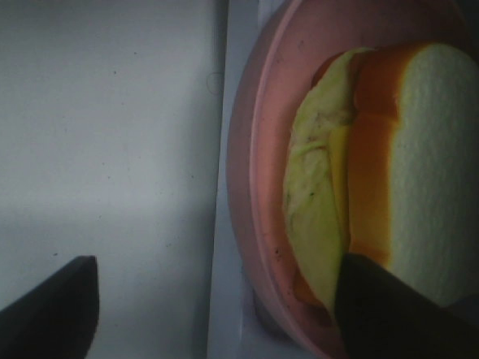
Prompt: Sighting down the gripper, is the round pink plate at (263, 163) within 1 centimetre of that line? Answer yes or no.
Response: No

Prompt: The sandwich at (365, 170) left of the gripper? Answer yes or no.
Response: No

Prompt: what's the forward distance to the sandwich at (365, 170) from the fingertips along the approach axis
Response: Approximately 0.085 metres

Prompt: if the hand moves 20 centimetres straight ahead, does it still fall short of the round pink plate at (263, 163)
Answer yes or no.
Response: No

